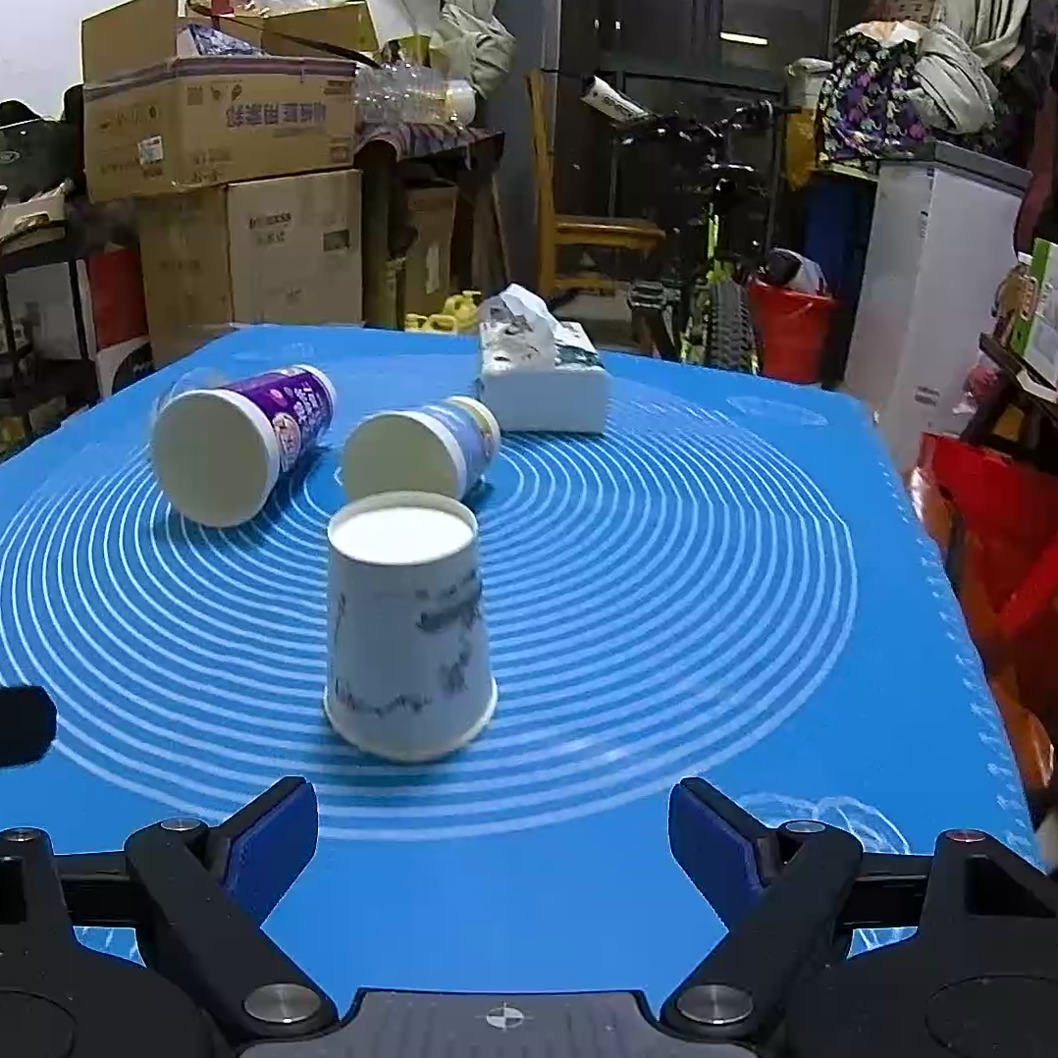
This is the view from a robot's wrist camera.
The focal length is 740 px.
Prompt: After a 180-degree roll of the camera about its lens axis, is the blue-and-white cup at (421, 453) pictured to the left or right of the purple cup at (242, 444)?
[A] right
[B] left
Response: B

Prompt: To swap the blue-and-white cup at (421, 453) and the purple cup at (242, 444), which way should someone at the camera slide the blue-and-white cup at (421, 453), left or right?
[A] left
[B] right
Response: A

